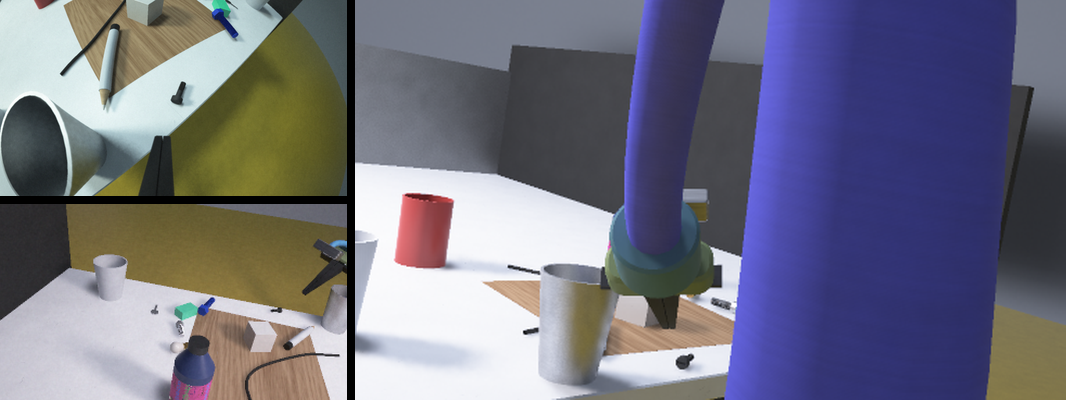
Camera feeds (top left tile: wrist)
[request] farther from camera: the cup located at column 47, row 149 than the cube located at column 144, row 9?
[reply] Nope.
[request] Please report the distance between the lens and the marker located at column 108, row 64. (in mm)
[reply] 169
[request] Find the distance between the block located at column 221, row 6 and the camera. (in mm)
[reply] 255
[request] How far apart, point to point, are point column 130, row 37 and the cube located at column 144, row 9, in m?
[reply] 0.054
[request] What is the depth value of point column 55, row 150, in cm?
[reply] 10.9
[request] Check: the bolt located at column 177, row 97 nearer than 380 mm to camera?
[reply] Yep.
